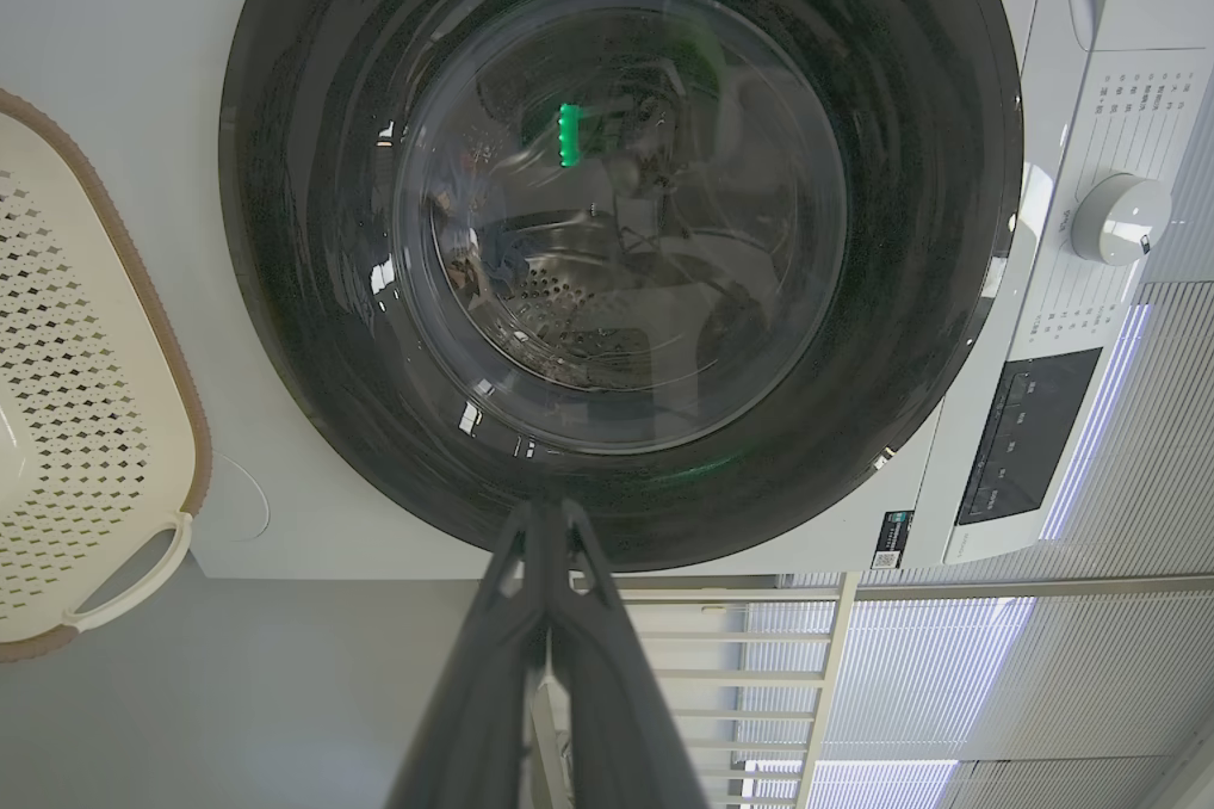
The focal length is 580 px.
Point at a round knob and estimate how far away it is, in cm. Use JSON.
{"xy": [1119, 217], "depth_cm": 31.0}
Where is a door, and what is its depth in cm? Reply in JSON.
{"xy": [624, 271], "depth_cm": 41.4}
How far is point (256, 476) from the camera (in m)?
0.498
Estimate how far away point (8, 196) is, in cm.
35.0
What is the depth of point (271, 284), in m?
0.362
